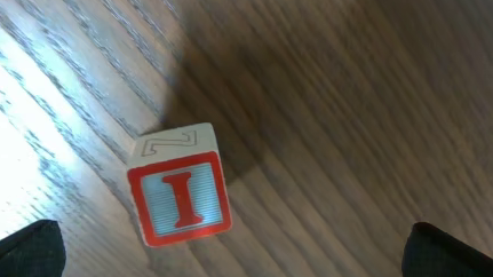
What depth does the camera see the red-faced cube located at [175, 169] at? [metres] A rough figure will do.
0.12 metres.
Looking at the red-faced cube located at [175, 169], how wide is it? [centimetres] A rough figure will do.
3 centimetres.
